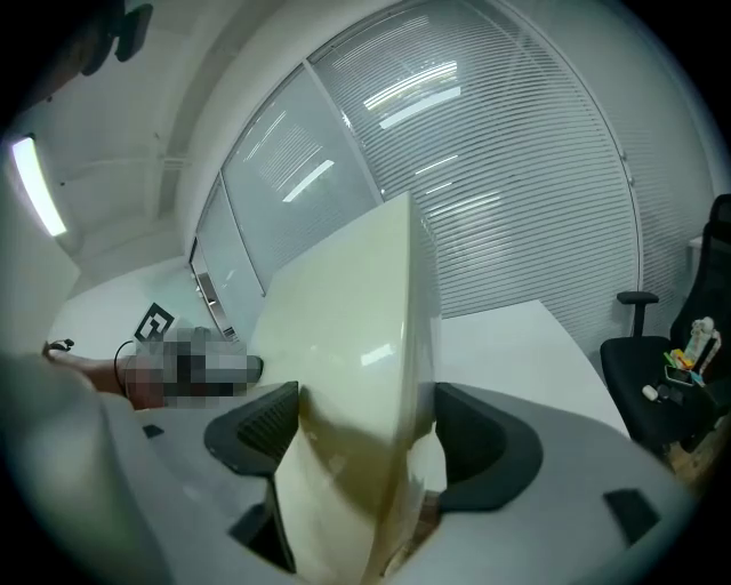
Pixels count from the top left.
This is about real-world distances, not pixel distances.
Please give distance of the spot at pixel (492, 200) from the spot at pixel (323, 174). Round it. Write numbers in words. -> seventy-two centimetres
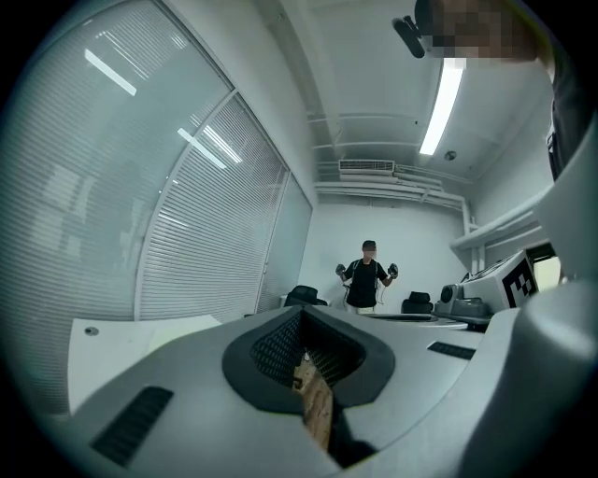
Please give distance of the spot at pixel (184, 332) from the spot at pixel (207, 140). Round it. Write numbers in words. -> one hundred ten centimetres
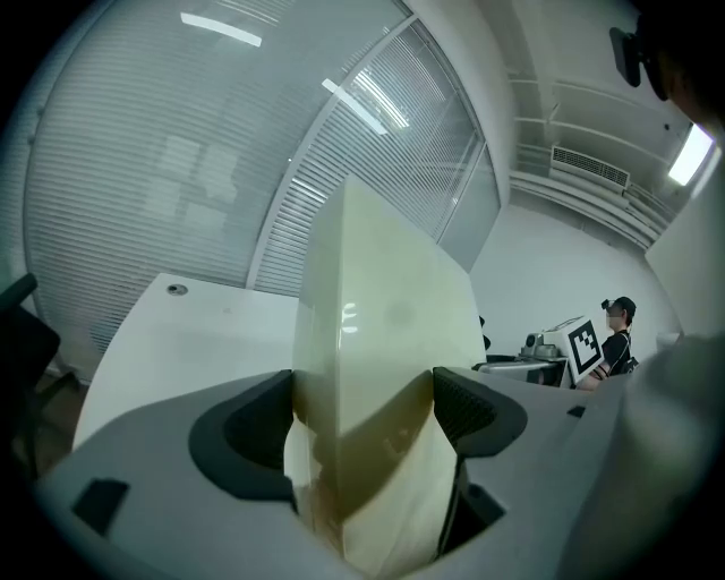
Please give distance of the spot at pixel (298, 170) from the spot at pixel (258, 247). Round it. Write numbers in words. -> thirty-one centimetres
